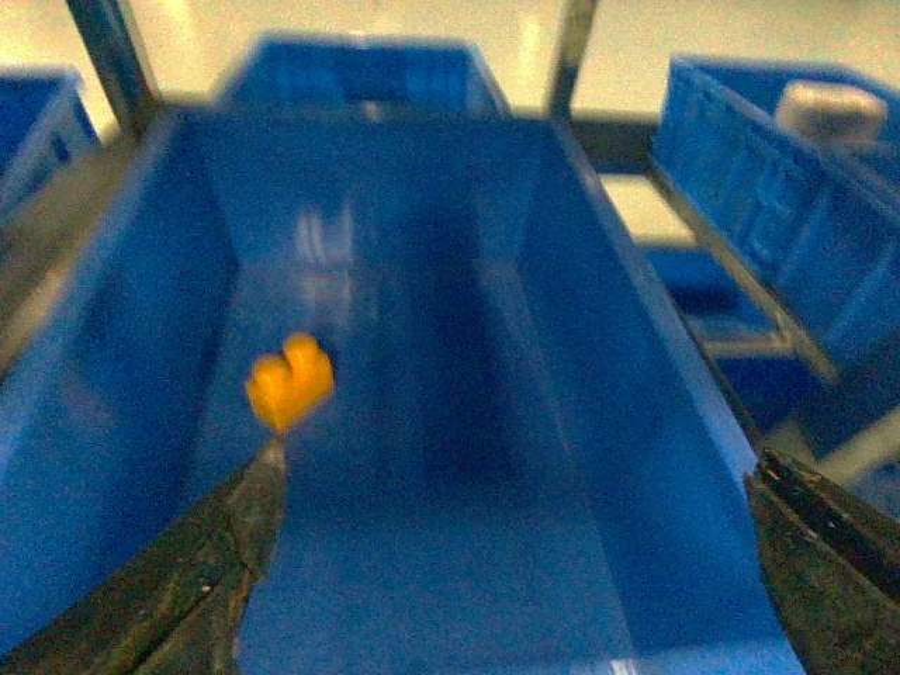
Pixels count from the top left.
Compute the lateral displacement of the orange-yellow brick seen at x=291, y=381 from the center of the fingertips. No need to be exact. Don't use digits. fifteen centimetres to the left
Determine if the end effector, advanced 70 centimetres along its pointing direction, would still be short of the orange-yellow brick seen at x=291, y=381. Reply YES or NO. NO
